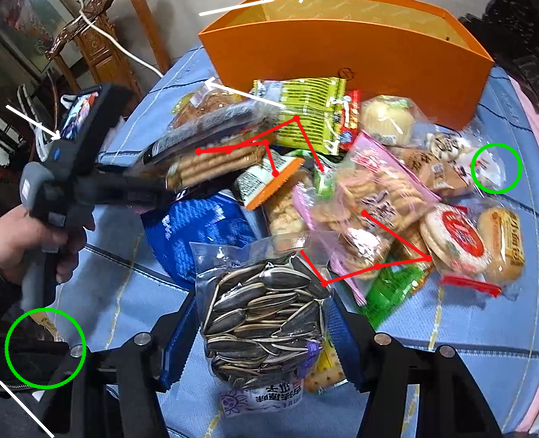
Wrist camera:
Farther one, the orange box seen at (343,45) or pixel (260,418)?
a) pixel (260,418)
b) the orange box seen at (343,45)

b

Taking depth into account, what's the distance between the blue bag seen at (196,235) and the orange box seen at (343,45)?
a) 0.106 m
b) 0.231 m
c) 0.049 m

b

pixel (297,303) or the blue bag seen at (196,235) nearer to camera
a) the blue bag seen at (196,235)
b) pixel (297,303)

b

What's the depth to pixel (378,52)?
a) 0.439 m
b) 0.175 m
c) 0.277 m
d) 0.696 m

b

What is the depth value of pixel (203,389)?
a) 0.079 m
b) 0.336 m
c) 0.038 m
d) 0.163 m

d

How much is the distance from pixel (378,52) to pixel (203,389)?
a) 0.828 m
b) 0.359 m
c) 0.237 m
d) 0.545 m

b

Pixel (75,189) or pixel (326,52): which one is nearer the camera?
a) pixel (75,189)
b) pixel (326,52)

a

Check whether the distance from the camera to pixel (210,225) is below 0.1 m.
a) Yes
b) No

b

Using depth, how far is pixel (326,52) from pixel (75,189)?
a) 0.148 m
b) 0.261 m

b

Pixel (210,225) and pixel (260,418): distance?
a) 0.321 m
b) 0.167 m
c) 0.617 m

b

